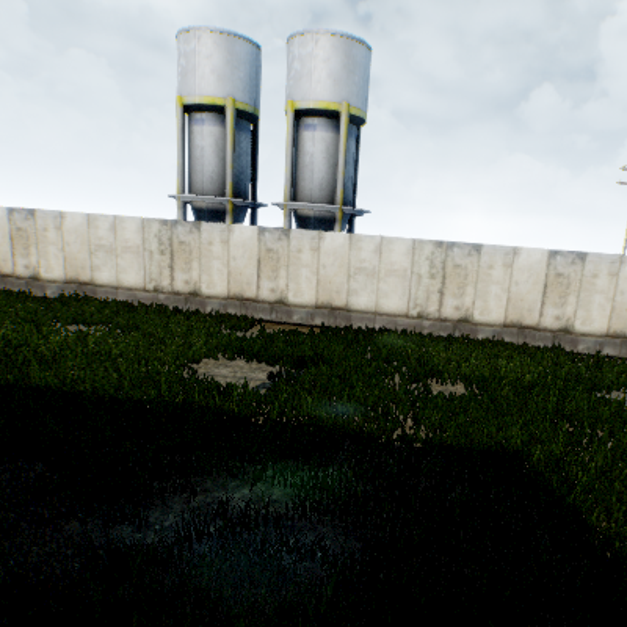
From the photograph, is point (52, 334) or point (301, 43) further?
point (301, 43)

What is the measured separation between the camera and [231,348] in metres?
14.2

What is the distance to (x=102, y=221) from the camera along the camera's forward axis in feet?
73.0

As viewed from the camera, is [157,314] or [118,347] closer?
[118,347]

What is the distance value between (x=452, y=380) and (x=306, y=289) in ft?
27.5

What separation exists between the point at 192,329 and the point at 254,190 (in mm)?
15042

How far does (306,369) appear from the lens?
1227cm

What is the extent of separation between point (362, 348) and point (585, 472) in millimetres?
8350

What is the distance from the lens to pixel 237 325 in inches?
763

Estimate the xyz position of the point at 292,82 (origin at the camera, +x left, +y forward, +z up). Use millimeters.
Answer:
(881, 25647, 10918)

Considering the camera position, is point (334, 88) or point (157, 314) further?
point (334, 88)

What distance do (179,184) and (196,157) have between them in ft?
5.29

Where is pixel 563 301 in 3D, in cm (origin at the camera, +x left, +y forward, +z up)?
(-915, 1761, 45)

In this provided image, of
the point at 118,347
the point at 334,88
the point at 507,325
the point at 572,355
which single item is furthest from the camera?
the point at 334,88

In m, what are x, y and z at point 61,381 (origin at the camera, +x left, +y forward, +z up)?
(4.80, 10.19, -1.36)

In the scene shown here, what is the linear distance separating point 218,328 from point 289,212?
420 inches

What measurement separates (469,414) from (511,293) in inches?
382

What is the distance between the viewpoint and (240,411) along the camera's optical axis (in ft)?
30.2

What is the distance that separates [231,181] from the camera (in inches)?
1060

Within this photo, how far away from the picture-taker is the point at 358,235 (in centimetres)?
1941

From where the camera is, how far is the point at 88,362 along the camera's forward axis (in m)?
11.9

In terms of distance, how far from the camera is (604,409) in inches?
398

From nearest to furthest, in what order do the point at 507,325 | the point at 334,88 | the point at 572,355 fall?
the point at 572,355 → the point at 507,325 → the point at 334,88
